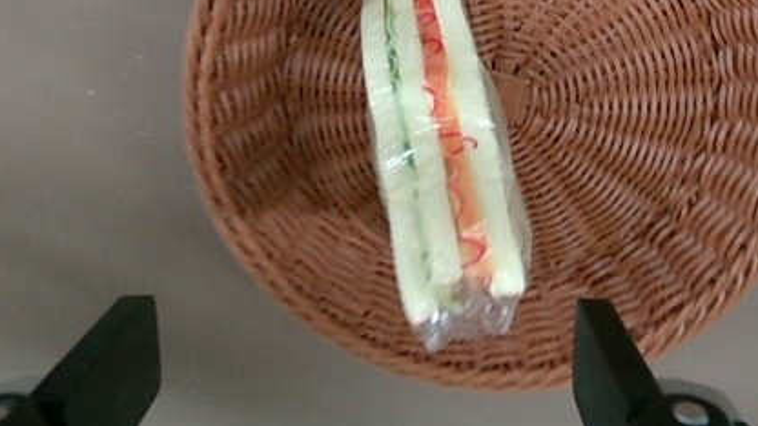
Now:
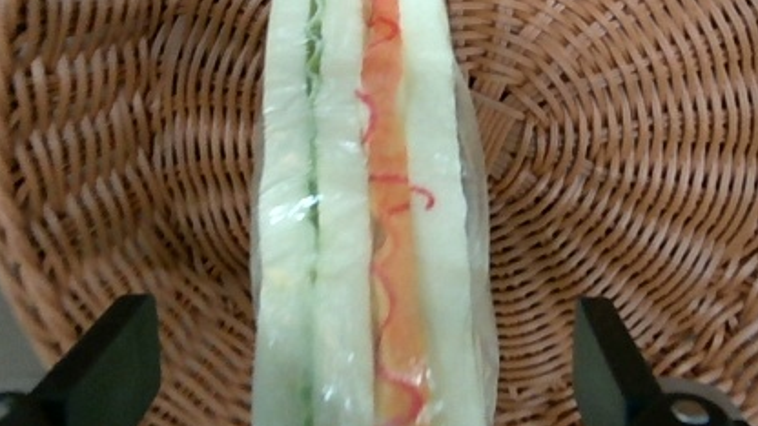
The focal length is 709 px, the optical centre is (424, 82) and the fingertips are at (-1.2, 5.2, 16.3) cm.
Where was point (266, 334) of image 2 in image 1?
[396, 227]
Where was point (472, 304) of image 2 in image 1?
[506, 196]
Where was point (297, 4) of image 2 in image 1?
[378, 36]
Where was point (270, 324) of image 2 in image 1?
[397, 222]
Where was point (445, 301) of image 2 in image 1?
[491, 197]
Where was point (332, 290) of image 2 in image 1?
[428, 199]
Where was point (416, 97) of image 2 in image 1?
[458, 85]
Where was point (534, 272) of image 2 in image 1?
[554, 181]
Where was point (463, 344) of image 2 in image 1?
[503, 218]
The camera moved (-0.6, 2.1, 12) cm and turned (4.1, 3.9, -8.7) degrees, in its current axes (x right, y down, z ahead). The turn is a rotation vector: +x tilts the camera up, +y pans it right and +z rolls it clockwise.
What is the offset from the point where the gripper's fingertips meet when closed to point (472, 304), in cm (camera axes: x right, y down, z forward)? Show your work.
In image 1: (506, 196)
Lens distortion: too large to triangulate
Estimated depth: about 15.3 cm
Right of the camera = (x - centre x) * depth / focal length = (472 - 424) * 15.3 / 709 = 1.0 cm
Down from the camera = (y - centre y) * depth / focal length = (304 - 82) * 15.3 / 709 = 4.8 cm
Offset = (right, down, depth) - fingertips = (1.0, 4.8, 15.3) - (-1.2, 5.2, 16.3) = (2.2, -0.4, -1.0) cm
If I closed now, would that point be between the fingertips? maybe
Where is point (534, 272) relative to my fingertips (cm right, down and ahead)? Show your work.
In image 1: (554, 181)
Lens distortion: small
With the camera's turn undone = (554, 181) rotated by (-4.1, -3.9, 8.7) degrees = (486, 247)
Parallax in x = 486 - 534 = -48 px
Pixels from centre = 486 - 424 = 62 px
Depth = (focal length * move right - pixels from centre * move ahead) / parallax = (709 * (-0.6) - 62 * 12) / (-48) = (-425.4 - 744) / (-48) = -1169.4 / (-48) = 24.4 cm
Right of the camera = (x - centre x) * depth / focal length = (534 - 424) * 24.4 / 709 = 3.8 cm
Down from the camera = (y - centre y) * depth / focal length = (272 - 82) * 24.4 / 709 = 6.5 cm
Offset = (right, down, depth) - fingertips = (3.8, 6.5, 24.4) - (-1.2, 5.2, 16.3) = (5.0, 1.3, 8.1) cm
If I closed now, would that point be between the fingertips? no
